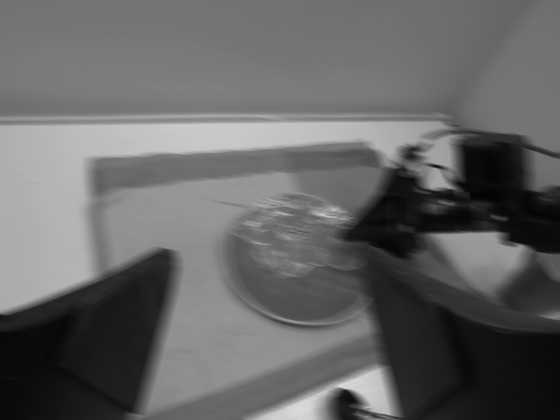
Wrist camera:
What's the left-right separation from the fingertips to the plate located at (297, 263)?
29 millimetres to the right.
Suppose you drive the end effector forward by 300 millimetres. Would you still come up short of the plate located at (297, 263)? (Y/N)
N
